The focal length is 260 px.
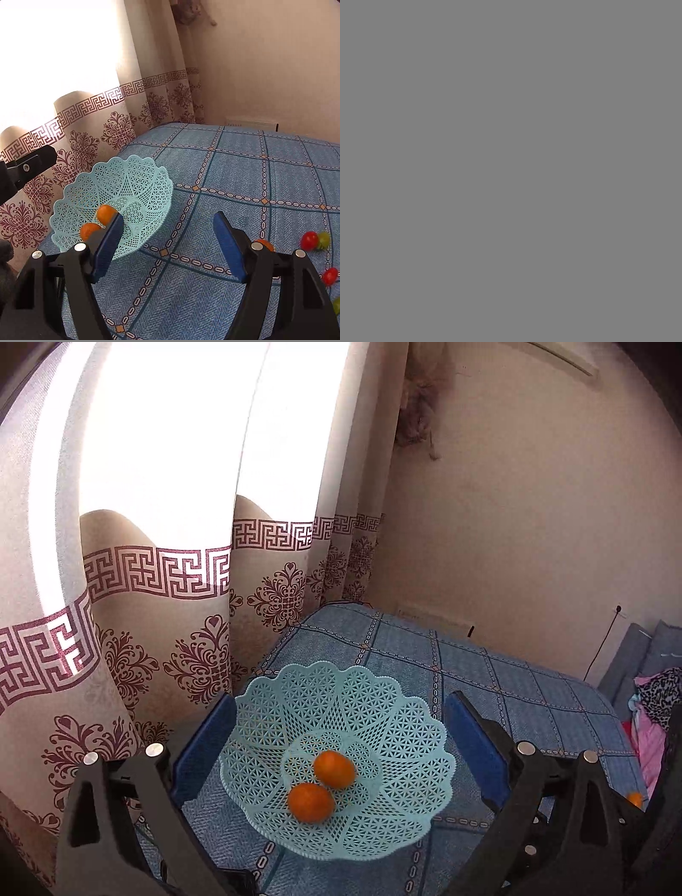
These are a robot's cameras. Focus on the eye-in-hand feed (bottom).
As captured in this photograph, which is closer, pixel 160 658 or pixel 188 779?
pixel 188 779

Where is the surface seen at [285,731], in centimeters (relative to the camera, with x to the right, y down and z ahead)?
(-5.8, 11.7, 26.3)

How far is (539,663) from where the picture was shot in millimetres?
1172

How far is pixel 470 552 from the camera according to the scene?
1103 millimetres

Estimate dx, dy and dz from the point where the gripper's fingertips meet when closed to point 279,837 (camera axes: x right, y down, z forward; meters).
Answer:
(-0.040, 0.114, 0.001)

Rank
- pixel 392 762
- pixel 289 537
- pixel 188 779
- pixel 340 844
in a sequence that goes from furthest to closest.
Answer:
pixel 289 537 > pixel 392 762 > pixel 340 844 > pixel 188 779

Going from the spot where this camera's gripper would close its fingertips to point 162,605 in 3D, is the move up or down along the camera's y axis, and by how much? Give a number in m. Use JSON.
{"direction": "up", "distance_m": 0.052}

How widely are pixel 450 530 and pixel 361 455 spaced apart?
2.330 feet

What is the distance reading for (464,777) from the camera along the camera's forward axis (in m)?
0.247

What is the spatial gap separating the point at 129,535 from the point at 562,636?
5.601 feet

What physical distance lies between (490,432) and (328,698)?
1319 millimetres

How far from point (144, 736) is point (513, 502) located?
1.473 metres

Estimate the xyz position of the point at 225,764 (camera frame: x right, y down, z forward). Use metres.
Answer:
(-0.090, 0.114, 0.173)

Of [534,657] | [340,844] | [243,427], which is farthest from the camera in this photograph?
[534,657]

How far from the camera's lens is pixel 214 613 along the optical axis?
24.7 cm

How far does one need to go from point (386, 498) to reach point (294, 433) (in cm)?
87.3

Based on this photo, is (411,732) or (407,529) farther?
(407,529)

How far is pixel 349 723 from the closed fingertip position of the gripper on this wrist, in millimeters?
182

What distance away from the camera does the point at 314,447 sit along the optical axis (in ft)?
1.228

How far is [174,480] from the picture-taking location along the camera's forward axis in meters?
0.175

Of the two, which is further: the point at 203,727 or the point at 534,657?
the point at 534,657

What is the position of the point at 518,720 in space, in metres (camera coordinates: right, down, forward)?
(0.295, 0.161, 0.336)

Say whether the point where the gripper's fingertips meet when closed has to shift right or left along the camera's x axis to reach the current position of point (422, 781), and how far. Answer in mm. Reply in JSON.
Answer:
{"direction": "right", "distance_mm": 84}

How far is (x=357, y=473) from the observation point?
23.12 inches

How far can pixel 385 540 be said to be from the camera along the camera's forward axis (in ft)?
3.968

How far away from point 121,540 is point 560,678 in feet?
2.774

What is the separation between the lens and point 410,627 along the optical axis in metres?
0.557
